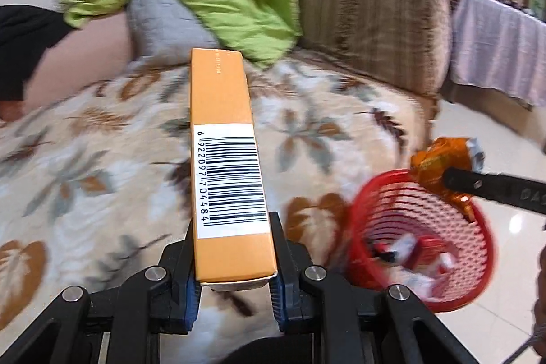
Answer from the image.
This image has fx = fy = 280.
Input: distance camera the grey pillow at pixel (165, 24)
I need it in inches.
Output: 27 inches
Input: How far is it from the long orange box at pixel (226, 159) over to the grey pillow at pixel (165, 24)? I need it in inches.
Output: 28 inches
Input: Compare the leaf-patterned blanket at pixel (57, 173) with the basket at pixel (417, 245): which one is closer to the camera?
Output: the basket
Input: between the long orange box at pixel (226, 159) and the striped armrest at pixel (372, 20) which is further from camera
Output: the striped armrest
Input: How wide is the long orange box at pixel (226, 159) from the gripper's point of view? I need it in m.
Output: 0.02 metres
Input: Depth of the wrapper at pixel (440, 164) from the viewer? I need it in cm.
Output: 19 centimetres
